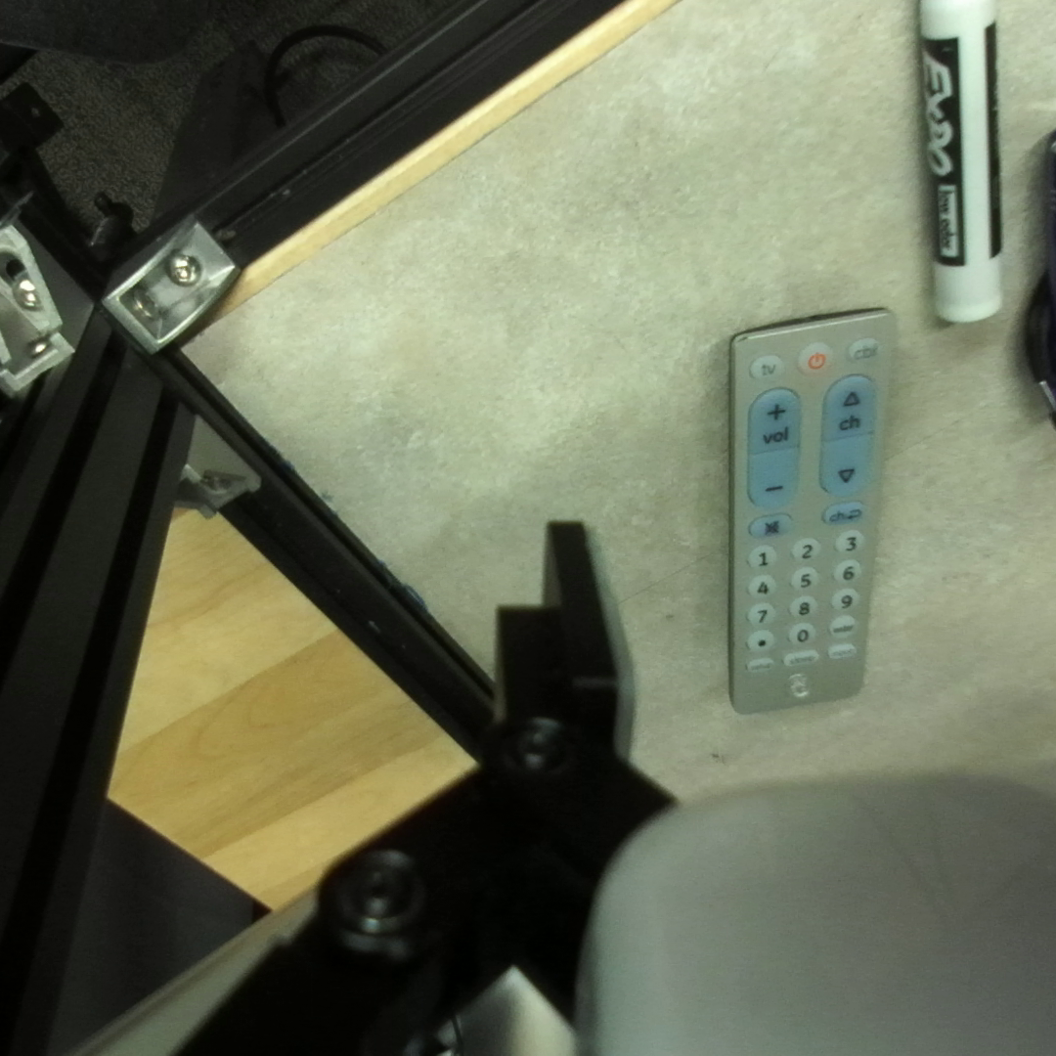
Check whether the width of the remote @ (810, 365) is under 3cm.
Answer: No.
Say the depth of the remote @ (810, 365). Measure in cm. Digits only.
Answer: 30.8
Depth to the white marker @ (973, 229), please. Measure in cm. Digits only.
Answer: 28.8
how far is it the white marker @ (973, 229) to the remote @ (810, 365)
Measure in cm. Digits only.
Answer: 5.5
